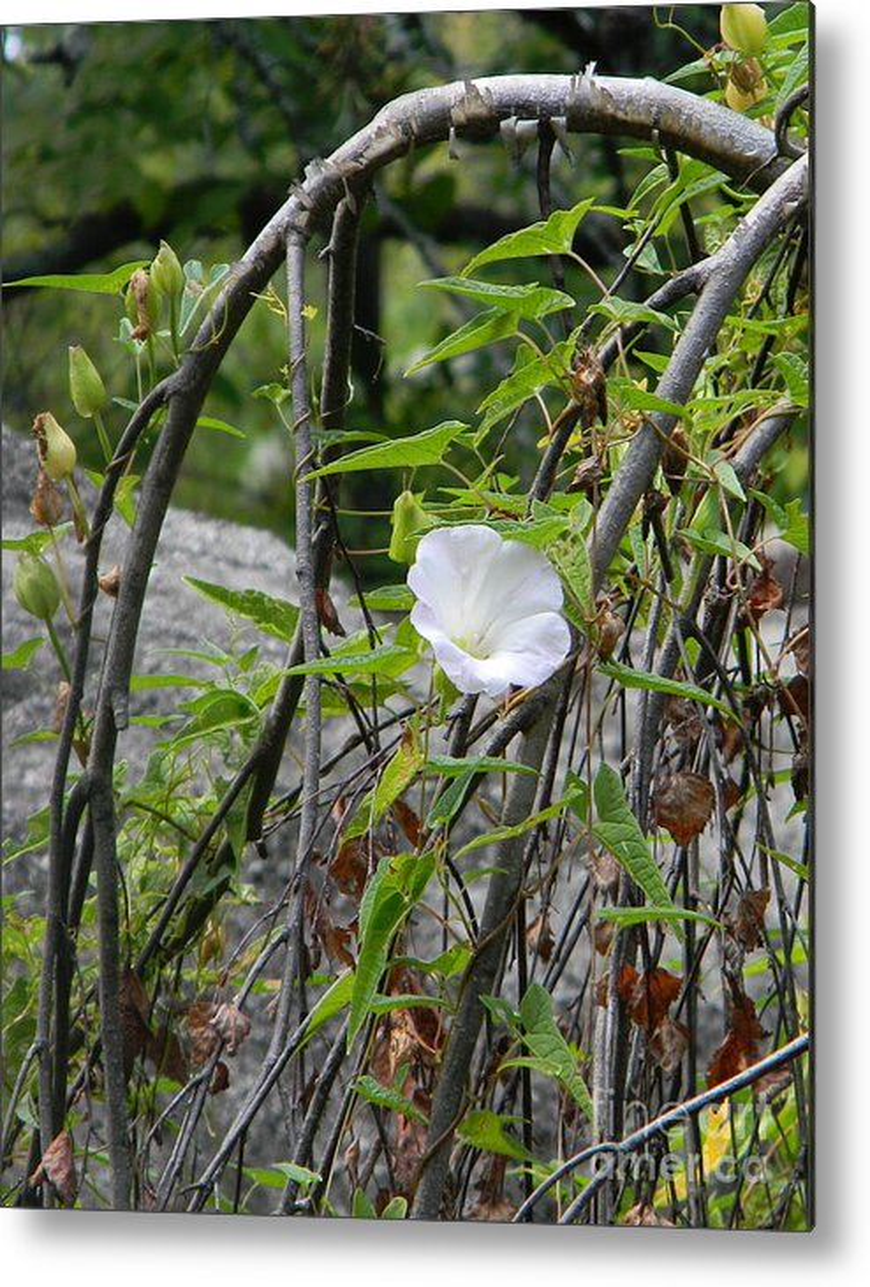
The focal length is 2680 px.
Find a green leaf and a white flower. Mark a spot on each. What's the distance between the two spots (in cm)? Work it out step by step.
Green leaf: at (384, 925), depth ≈ 77.6 cm
White flower: at (488, 610), depth ≈ 78.2 cm
Difference in the image plane ≈ 9.6 cm
Depth difference = 78.2 − 77.6 = 0.6 cm
Distance = √(difference in the image plane² + depth difference²) = √(9.6² + 0.6²) = 9.6 cm
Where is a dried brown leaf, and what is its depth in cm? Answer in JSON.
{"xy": [132, 1018], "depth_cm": 90.6}
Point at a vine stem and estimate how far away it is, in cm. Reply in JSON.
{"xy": [479, 972], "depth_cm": 80.1}
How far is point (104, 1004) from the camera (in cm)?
90.5
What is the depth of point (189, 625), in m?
1.001
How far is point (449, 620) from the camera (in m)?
0.786
